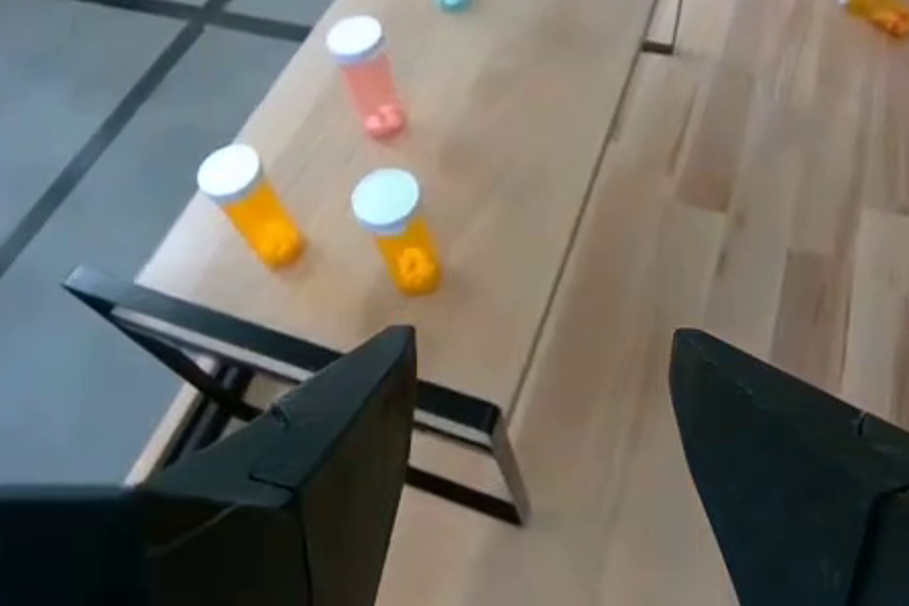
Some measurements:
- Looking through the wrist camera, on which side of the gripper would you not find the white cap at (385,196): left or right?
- Right
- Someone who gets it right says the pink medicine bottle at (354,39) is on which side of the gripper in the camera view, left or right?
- Left
